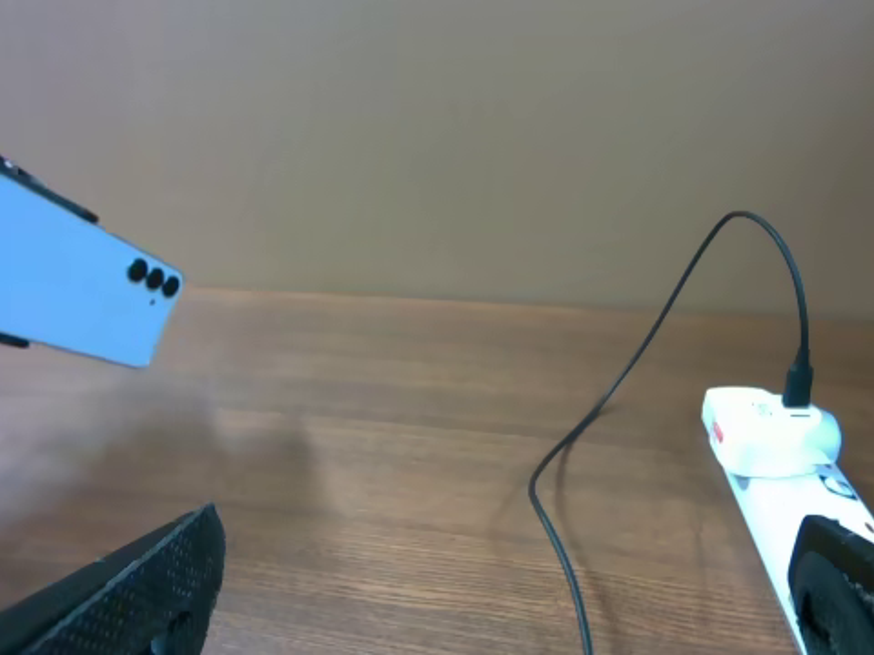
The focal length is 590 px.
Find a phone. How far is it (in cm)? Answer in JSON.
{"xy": [42, 281], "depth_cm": 29.5}
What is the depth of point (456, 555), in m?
0.327
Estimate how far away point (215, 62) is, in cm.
57.9
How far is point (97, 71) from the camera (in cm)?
59.6
